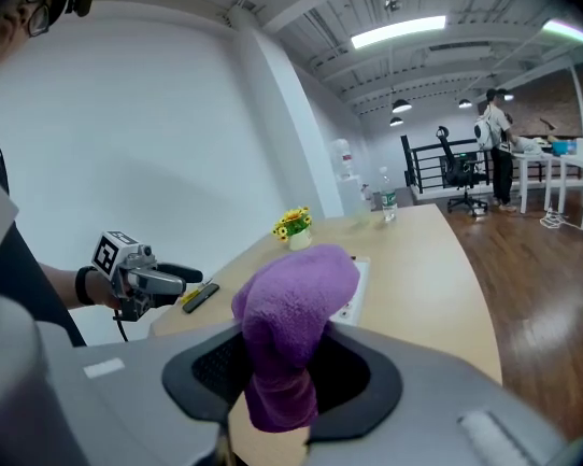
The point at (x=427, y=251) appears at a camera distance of 40.0 centimetres.
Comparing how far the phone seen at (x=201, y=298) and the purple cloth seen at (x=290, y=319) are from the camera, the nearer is the purple cloth.
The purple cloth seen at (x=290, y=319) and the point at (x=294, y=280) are 2.1 centimetres apart.
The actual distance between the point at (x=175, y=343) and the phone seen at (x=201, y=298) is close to 63.0 centimetres.
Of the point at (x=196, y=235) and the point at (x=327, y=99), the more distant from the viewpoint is the point at (x=327, y=99).
